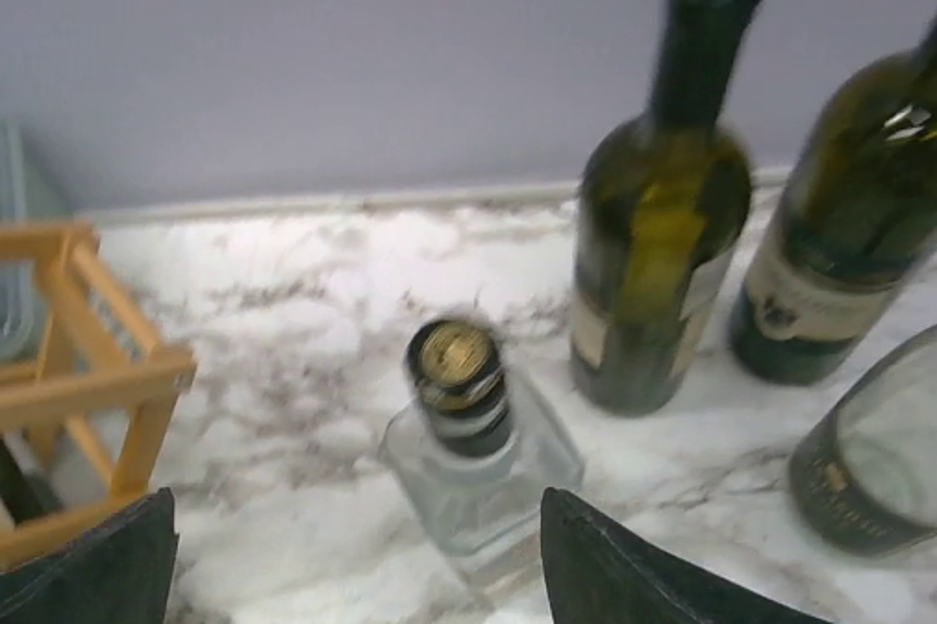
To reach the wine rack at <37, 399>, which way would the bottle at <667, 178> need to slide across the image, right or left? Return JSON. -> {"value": "left"}
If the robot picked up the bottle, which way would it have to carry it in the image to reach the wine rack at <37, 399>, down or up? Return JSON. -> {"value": "down"}
